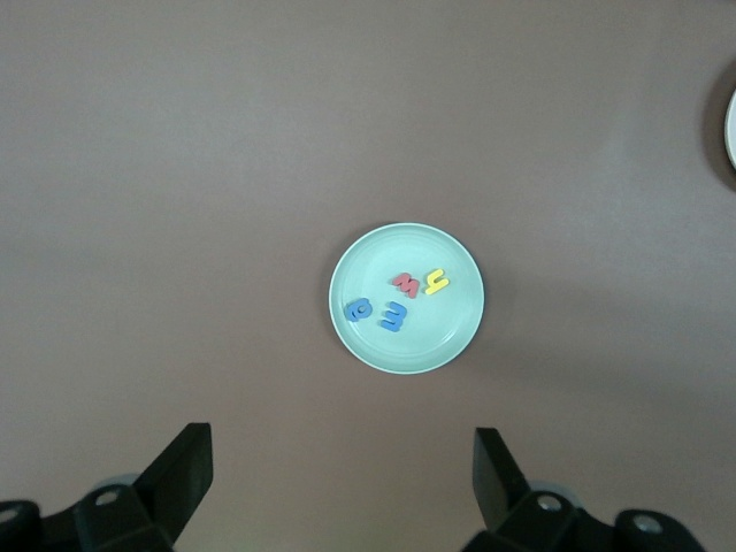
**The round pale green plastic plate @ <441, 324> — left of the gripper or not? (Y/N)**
N

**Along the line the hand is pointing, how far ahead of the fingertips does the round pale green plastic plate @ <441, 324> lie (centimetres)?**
about 43 centimetres

